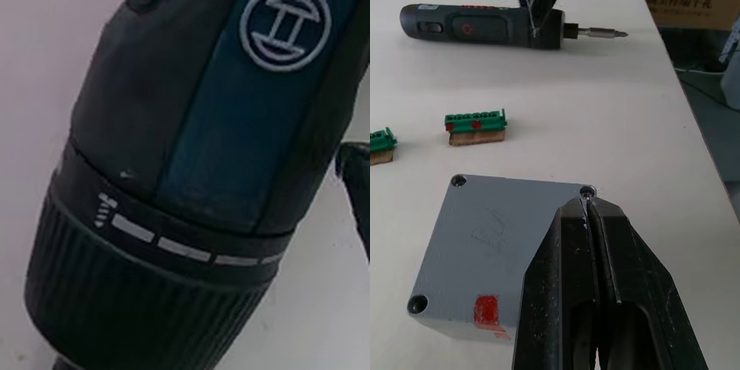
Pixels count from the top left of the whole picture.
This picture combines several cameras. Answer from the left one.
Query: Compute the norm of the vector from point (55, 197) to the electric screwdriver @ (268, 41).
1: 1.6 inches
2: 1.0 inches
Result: 1
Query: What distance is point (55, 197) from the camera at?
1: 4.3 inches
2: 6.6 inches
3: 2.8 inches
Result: 1
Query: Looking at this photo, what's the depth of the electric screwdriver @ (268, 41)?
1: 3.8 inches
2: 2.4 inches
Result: 1
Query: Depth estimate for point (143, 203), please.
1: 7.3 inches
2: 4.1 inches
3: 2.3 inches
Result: 2
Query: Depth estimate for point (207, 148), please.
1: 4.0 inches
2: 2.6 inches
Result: 1
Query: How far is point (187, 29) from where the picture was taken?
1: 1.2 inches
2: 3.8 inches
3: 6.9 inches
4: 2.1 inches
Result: 2
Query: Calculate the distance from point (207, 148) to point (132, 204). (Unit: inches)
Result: 0.5 inches.
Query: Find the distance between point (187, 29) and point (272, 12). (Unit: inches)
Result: 0.4 inches.
